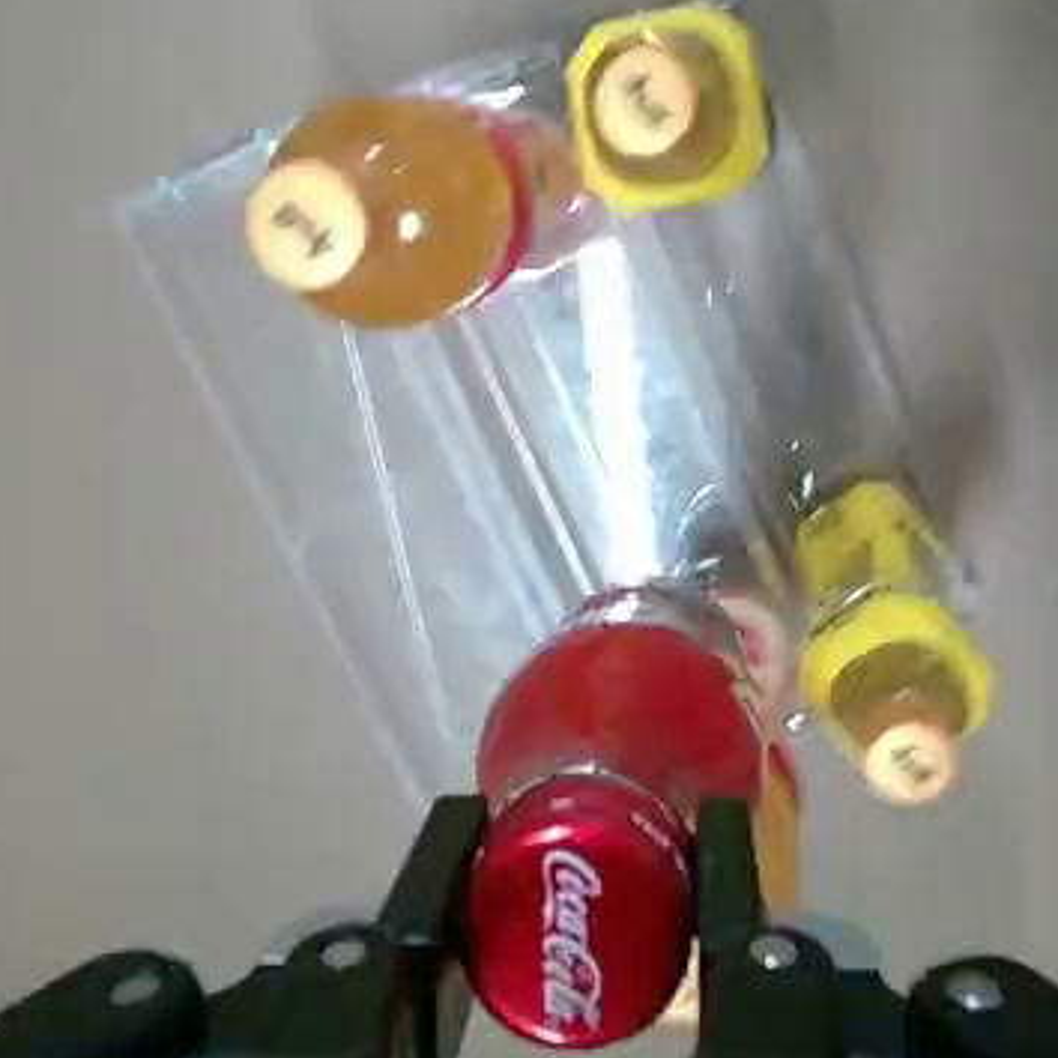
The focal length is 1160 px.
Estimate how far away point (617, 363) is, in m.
0.568
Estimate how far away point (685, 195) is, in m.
0.376
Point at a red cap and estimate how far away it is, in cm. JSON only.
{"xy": [581, 874], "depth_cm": 12.3}
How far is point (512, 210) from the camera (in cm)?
34.0
